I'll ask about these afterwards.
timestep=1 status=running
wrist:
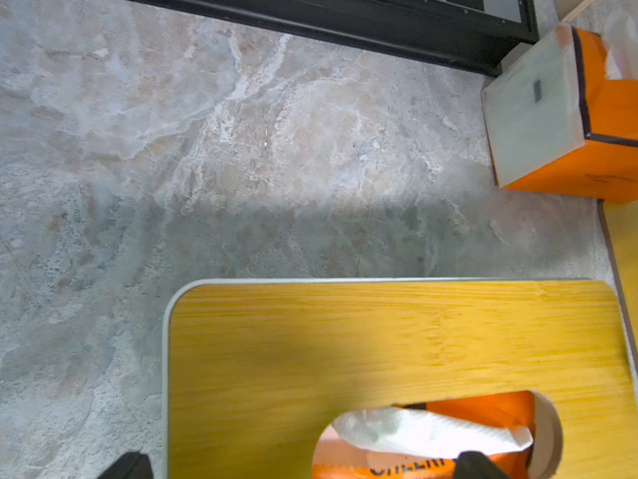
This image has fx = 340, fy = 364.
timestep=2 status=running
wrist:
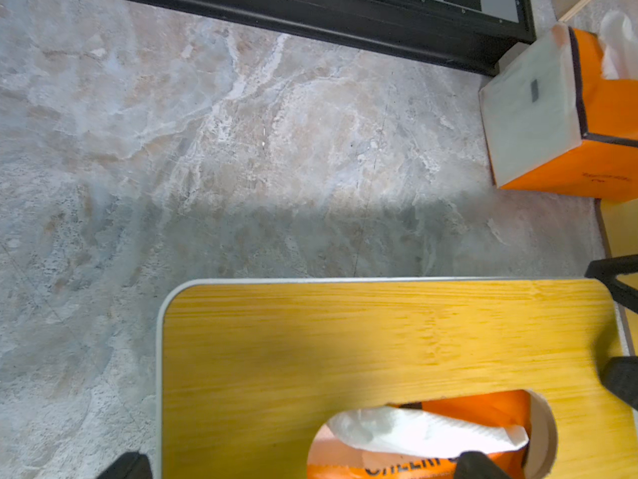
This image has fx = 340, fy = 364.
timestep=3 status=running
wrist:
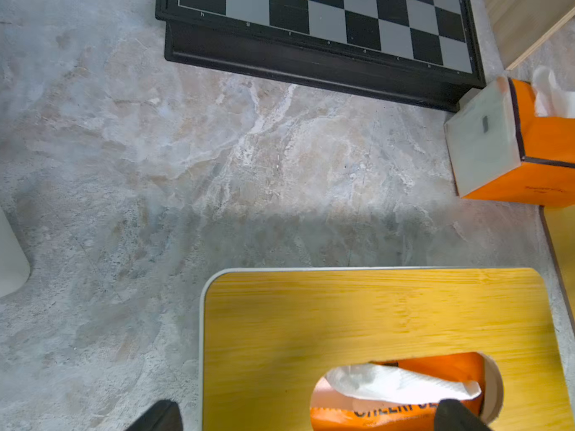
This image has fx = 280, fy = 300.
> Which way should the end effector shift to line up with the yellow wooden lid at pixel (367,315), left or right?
right
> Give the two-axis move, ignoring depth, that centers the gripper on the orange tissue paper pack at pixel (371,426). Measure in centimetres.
3.4 right, then 5.6 down
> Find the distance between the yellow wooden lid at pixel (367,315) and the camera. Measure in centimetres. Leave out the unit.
15.9
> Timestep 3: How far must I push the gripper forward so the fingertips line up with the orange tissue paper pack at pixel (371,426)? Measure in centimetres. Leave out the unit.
3.2
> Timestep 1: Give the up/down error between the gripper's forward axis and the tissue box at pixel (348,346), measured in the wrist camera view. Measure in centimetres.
0.1 up
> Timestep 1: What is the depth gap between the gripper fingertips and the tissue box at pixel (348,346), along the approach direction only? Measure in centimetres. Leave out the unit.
5.1
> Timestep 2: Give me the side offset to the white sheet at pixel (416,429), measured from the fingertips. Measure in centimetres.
4.9 right
